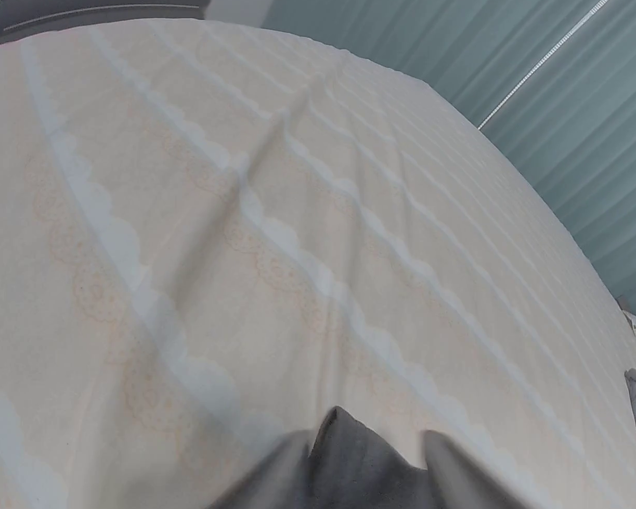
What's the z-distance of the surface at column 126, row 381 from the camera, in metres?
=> 0.077m.
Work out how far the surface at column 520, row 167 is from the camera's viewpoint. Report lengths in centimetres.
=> 116.0cm.
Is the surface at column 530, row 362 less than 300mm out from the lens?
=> Yes.
